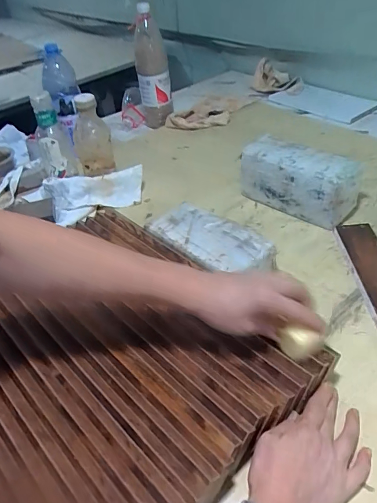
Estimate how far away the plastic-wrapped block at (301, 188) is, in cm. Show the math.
Opposite edges: (240, 165), (358, 198)
Physical span: about 22.9 cm
Span in pixels = sqrt((358 - 240)^2 + (198 - 165)^2) = 123 px
Focal length: about 400 px
Depth = focal length * physical span / span in pixels = 400 * 22.9 / 123 = 74.5 cm
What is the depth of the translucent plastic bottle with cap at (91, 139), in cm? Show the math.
Opposite edges: (84, 93), (97, 175)
Physical span: about 16.5 cm
Span in pixels = sqrt((97 - 84)^2 + (175 - 93)^2) = 83 px
Depth = focal length * physical span / span in pixels = 400 * 16.5 / 83 = 79.5 cm
